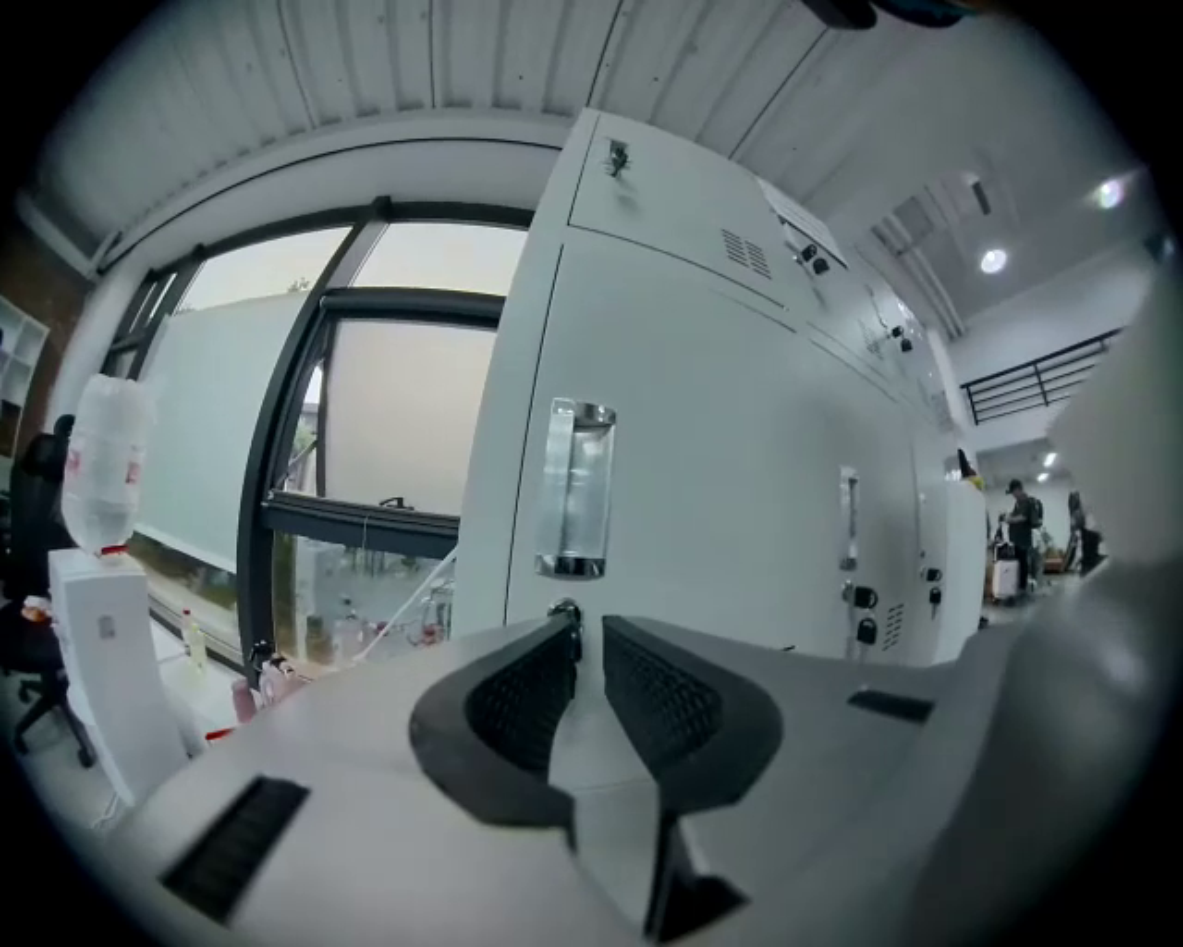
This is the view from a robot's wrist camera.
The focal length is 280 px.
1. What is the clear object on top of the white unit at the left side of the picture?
It is a large clear plastic water bottle sitting on a water dispenser.
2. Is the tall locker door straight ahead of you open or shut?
It is shut.
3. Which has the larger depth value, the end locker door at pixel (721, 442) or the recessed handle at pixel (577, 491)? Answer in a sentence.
Measured from the camera, the farther of the end locker door at pixel (721, 442) and the recessed handle at pixel (577, 491) is the end locker door.
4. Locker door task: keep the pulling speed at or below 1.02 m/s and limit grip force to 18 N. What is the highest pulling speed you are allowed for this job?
1.02 m/s.
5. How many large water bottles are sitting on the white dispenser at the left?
One.
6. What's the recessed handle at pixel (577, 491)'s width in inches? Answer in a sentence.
The width across the recessed handle at pixel (577, 491) works out to 1.7 inches.
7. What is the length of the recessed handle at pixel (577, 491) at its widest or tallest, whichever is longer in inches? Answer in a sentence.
Measured along its longest side, the recessed handle at pixel (577, 491) is about 4.3 inches.
